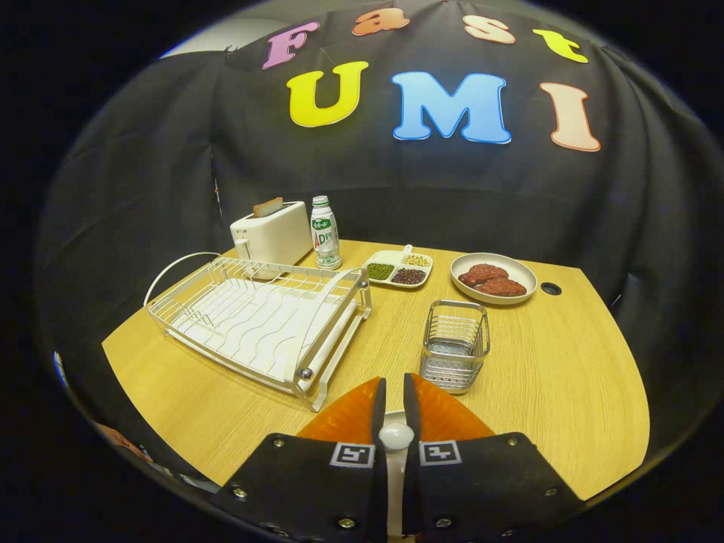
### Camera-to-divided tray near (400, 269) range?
The camera is 581 mm from the divided tray near (400, 269).

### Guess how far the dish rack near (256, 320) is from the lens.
I'd say 438 mm.

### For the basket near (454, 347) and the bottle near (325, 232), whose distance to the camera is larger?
The bottle is deeper.

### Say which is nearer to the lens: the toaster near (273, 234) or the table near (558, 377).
The table is closer to the camera.

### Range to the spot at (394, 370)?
About 317 mm.

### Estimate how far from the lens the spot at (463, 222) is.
It's about 691 mm away.

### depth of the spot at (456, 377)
I'd say 270 mm.

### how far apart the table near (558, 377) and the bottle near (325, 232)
Looks like 566 mm.

